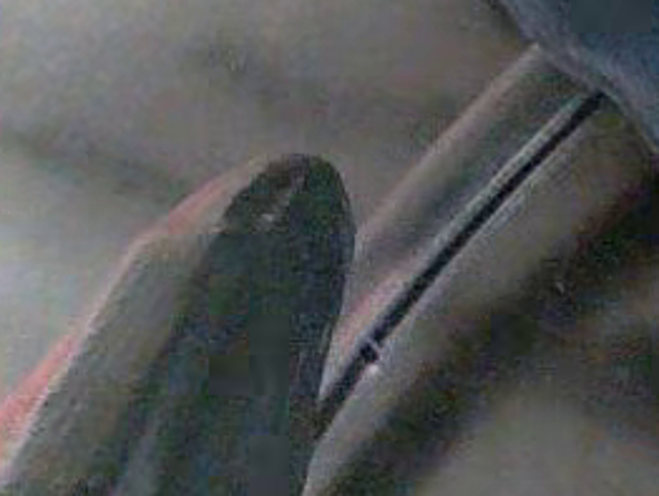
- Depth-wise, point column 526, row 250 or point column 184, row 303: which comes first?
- Point column 184, row 303.
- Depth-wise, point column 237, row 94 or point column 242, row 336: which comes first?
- Point column 242, row 336.
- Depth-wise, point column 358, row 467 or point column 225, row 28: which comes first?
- Point column 358, row 467.
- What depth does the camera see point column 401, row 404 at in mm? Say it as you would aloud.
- One hundred nineteen millimetres.
